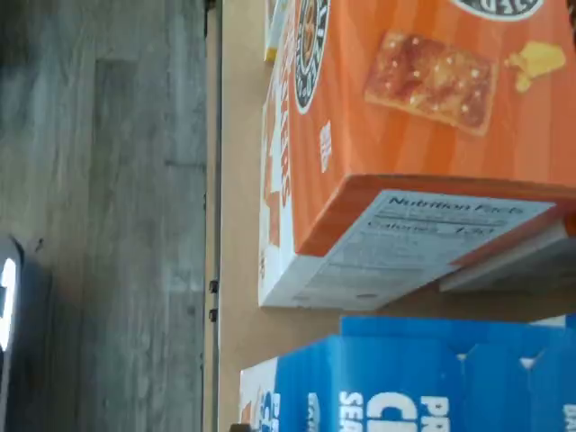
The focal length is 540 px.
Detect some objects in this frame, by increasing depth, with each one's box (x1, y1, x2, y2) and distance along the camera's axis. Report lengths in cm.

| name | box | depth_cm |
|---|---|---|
| blue cracker box | [239, 319, 576, 432] | 11.9 |
| orange cracker box | [259, 0, 576, 310] | 13.7 |

